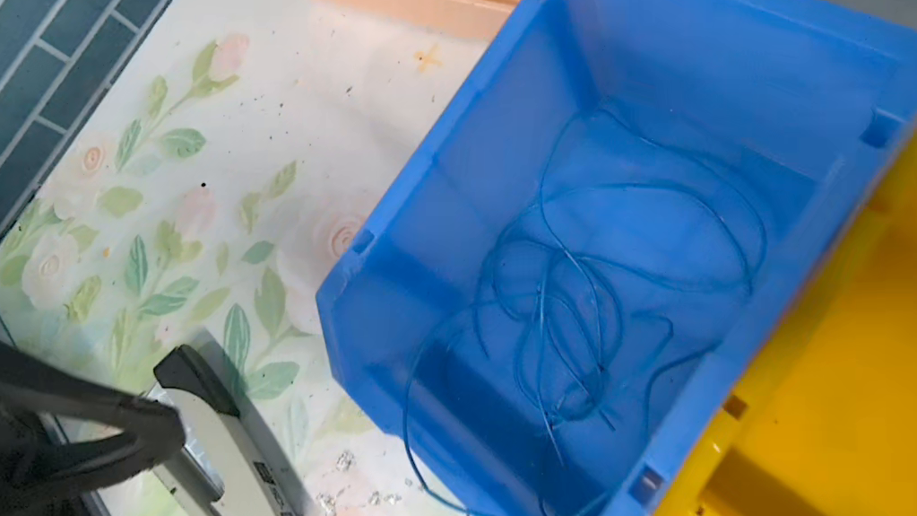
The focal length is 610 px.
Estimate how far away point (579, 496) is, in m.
0.304
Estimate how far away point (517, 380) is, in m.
0.334
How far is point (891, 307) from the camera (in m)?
0.276
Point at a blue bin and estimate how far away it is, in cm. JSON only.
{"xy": [627, 193], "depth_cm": 34.1}
